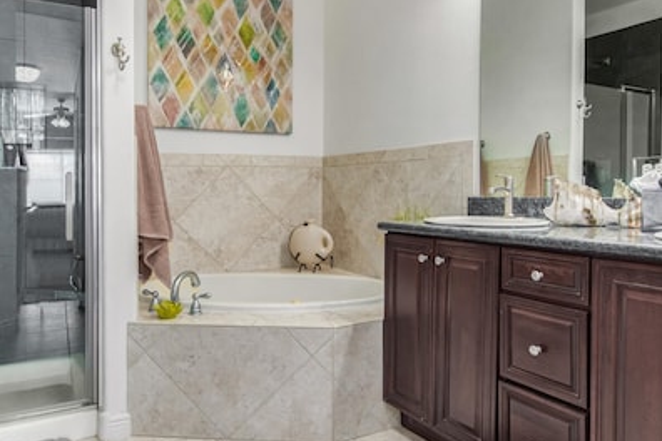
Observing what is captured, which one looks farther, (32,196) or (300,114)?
(300,114)

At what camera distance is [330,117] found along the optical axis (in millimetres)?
3539

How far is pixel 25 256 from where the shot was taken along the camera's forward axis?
88.2 inches

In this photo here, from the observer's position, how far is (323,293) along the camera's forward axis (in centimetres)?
321

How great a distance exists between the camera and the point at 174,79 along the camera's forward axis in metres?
3.09

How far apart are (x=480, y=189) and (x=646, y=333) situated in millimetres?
1195

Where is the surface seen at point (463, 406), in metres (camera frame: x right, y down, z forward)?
(0.47, 0.66, 1.91)

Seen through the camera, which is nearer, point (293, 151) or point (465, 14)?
point (465, 14)

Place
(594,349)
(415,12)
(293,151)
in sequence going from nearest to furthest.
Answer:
(594,349)
(415,12)
(293,151)

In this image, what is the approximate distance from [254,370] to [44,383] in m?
0.94

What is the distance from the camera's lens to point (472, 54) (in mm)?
2456

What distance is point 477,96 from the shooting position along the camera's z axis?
7.99ft

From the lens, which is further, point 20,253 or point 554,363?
point 20,253

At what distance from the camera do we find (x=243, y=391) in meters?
2.18

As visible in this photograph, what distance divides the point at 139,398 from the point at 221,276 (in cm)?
108

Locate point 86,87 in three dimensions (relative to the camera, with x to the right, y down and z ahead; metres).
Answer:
(-1.06, -0.57, 2.13)

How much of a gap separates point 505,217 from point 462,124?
55 centimetres

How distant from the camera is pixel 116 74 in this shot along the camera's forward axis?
6.88 feet

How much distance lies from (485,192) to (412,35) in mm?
996

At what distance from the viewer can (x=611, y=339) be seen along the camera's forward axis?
1424 millimetres

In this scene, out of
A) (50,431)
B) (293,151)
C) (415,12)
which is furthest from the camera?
(293,151)

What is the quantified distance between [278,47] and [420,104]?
1.19 meters

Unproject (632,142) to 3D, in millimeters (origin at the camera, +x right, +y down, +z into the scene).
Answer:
(1103, -290, 1918)
